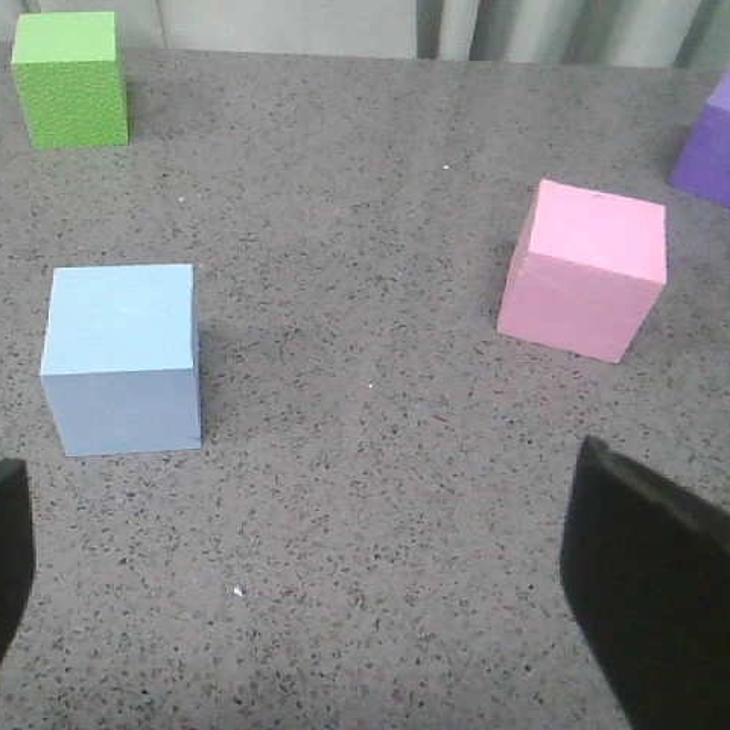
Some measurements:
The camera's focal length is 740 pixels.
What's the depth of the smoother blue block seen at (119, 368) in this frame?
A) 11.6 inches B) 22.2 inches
A

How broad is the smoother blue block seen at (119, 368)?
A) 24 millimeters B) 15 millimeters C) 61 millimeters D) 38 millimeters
C

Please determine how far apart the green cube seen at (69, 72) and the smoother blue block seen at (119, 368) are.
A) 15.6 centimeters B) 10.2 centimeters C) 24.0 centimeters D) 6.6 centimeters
C

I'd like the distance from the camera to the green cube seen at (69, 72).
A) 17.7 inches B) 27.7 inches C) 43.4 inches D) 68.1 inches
A

